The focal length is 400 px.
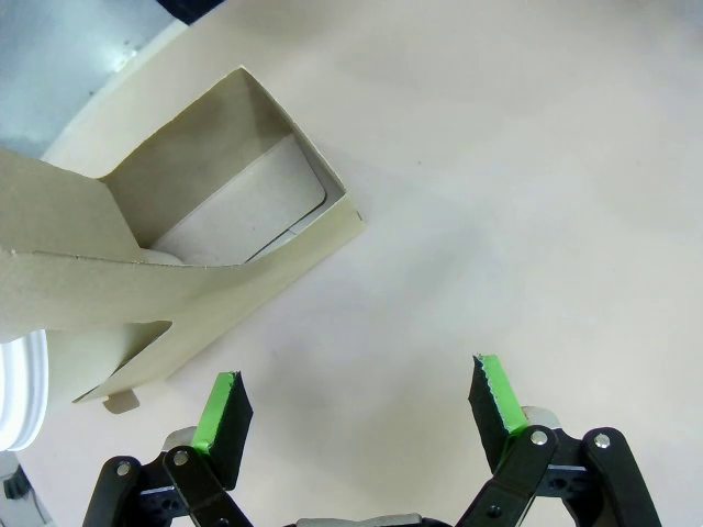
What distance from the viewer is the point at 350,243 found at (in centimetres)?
25.0

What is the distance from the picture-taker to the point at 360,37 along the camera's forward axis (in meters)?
0.260

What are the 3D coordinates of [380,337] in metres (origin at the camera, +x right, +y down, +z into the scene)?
(0.018, 0.042, 0.242)

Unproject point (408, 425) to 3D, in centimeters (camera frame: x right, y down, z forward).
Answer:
(3.6, 9.8, 23.6)

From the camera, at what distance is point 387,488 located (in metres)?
0.234

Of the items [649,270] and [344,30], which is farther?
[344,30]

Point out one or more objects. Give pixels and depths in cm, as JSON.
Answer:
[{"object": "carrier", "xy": [209, 219], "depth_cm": 26.5}]

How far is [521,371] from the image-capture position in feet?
0.746

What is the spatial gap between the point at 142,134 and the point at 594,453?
1.135 ft

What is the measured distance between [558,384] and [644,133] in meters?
0.192

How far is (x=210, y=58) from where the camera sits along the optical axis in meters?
0.278

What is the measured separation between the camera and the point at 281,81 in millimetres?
266

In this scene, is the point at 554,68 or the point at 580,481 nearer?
the point at 580,481

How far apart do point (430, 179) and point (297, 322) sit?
12.4 centimetres

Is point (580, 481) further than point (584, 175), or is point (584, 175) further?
point (584, 175)

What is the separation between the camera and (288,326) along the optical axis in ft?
0.825

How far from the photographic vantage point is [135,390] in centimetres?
26.6

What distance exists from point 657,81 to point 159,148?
0.355 meters
